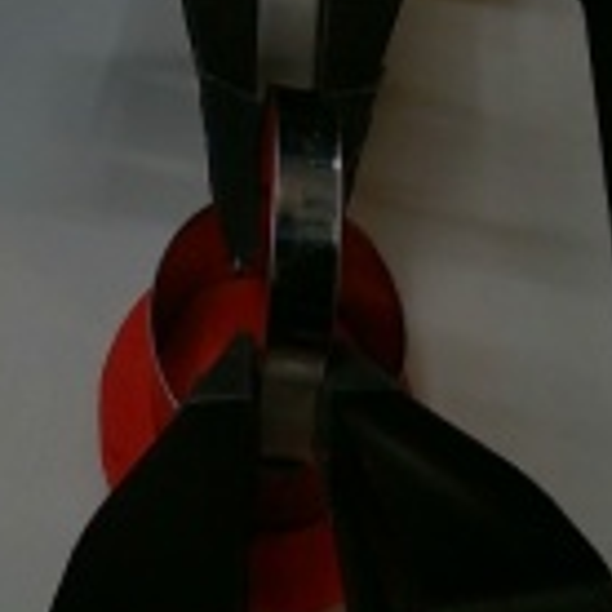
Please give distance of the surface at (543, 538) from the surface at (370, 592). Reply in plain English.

The distance is about 29 mm.

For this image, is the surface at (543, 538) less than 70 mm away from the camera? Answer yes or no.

no

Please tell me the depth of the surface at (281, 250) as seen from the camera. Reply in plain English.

It's 110 mm away.

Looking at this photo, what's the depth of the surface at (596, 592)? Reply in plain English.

76 mm, roughly.

